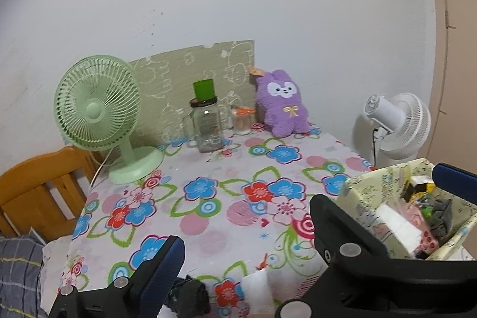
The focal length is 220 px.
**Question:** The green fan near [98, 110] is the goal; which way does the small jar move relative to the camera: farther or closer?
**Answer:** Closer.

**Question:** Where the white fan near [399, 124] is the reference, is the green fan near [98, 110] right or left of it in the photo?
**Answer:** Left.

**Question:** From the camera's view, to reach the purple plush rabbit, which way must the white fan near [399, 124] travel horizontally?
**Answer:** Left.

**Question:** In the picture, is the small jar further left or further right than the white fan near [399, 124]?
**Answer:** Left.

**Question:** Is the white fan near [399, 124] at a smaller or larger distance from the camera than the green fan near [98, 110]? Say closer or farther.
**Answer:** Farther.

